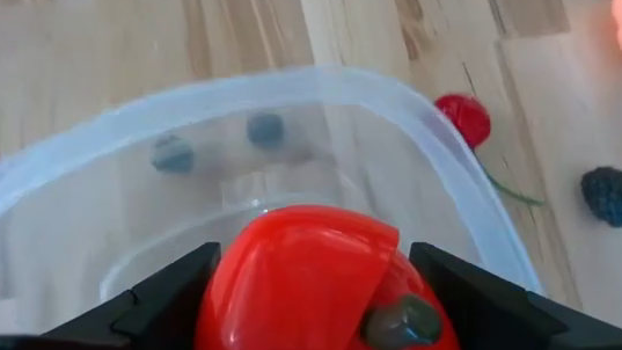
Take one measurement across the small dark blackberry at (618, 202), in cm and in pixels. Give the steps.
Actual span ≈ 2.5 cm
Edges: (618, 169), (618, 226)
Span in pixels = 226 − 169 = 57 px
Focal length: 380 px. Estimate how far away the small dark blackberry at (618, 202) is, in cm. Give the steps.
Distance = focal length × actual span ÷ span in pixels = 380 × 2.5 ÷ 57 = 16.7 cm
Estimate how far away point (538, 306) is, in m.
0.07
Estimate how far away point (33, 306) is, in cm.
13.7
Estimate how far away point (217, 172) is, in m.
0.15
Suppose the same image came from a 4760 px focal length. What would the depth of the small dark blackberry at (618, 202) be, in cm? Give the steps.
Distance = focal length × actual span ÷ span in pixels = 4760 × 2.5 ÷ 57 = 208.8 cm
